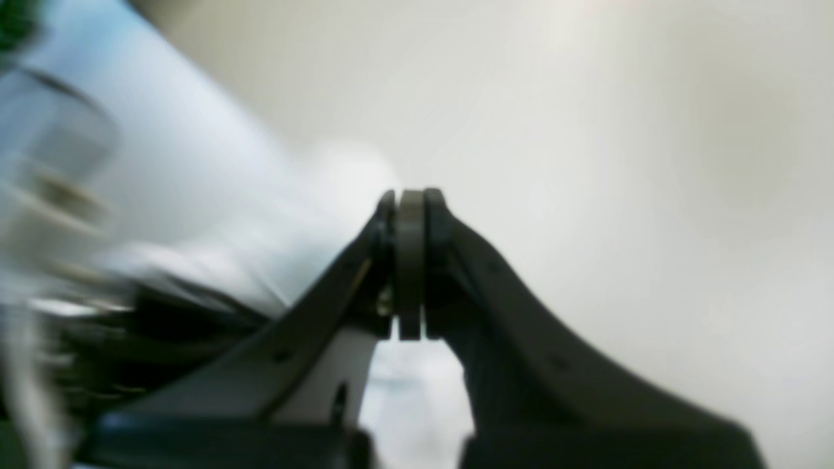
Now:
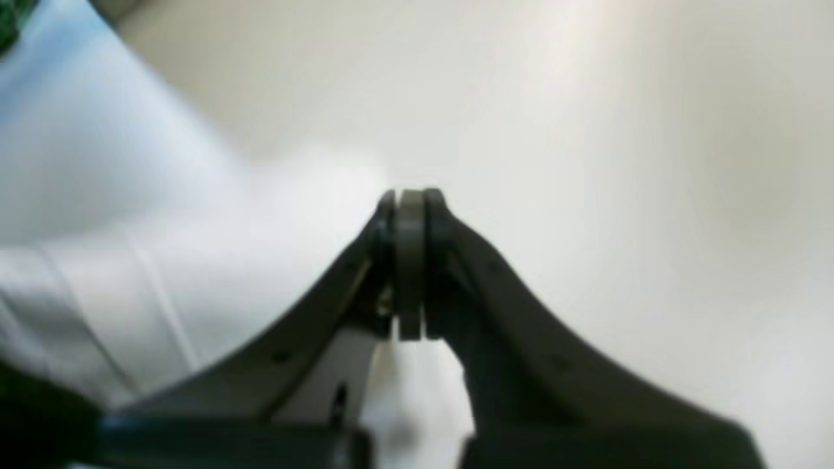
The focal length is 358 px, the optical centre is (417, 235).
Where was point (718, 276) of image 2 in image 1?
[677, 237]
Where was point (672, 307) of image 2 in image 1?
[639, 260]
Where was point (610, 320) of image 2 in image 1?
[593, 268]
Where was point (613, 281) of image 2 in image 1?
[598, 240]
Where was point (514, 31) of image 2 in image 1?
[533, 20]
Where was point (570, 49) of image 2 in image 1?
[581, 40]
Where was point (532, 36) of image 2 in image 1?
[548, 26]
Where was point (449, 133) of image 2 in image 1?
[475, 117]
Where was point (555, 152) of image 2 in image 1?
[562, 136]
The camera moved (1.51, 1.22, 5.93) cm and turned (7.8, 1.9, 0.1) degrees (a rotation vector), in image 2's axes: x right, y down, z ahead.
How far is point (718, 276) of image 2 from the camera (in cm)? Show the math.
In image 1: (677, 237)
Lens distortion: small
Corrected for the turn = (677, 237) rotated by (-7.8, -1.9, -0.1) degrees = (662, 285)
Parallax in x = 662 - 718 = -56 px
Pixels from centre = 662 - 417 = 245 px
Depth = (focal length * move right - pixels from centre * move ahead) / parallax = (358 * 1.51 - 245 * 5.93) / (-56) = (540.58 - 1452.85) / (-56) = -912.27 / (-56) = 16.3 cm
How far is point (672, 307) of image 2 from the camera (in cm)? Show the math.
In image 1: (639, 260)
Lens distortion: small
Corrected for the turn = (639, 260) rotated by (-7.8, -1.9, -0.1) degrees = (627, 308)
Parallax in x = 627 - 672 = -45 px
Pixels from centre = 627 - 417 = 210 px
Depth = (focal length * move right - pixels from centre * move ahead) / parallax = (358 * 1.51 - 210 * 5.93) / (-45) = (540.58 - 1245.3) / (-45) = -704.72 / (-45) = 15.7 cm
